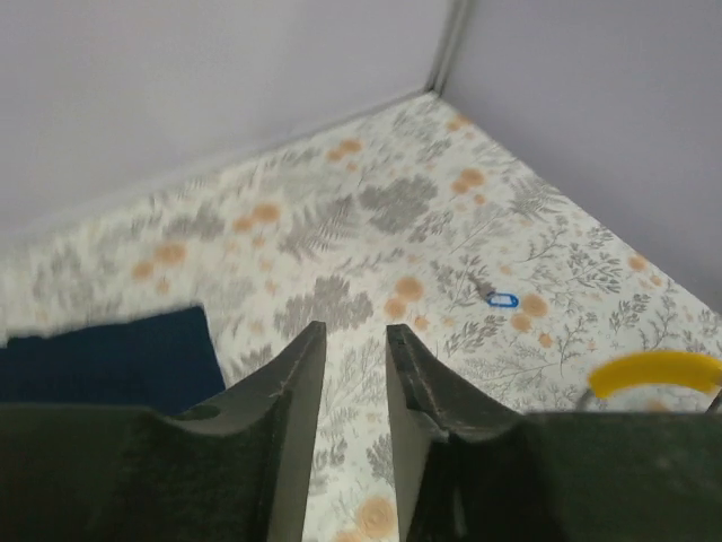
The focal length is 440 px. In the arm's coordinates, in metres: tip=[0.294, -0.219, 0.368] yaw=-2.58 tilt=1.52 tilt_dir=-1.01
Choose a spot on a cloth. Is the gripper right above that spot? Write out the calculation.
Cloth: at (114, 359)
Where the gripper would land: (291, 510)
Gap right in the image ≈ -0.200 m
Gap up in the image ≈ 0.131 m
Image right, in the arm's axes = (cos(yaw), sin(yaw)) = (cos(-2.58), sin(-2.58)) = (-0.846, -0.533)
Image up, in the arm's axes = (-sin(yaw), cos(yaw)) = (0.533, -0.846)
Move = gap right * image right + gap up * image up = -0.200 * (-0.846, -0.533) + 0.131 * (0.533, -0.846) = (0.239, -0.004) m
Goal = tip + move = (0.294, -0.219) + (0.239, -0.004) = (0.533, -0.223) m
Distance to move = sqrt(0.239^2 + (-0.004)^2) = 0.239 m
Lined up (within 0.02 m)? 0.239 >= 0.02, so no
